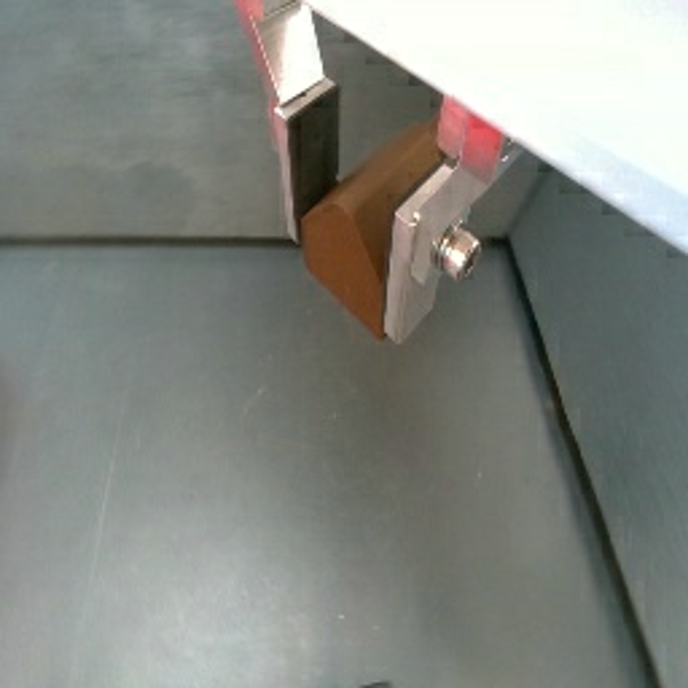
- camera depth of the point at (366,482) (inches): 9
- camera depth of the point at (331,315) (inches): 11
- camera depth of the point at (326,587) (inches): 8
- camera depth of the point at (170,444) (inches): 9
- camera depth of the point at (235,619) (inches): 7
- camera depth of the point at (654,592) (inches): 7
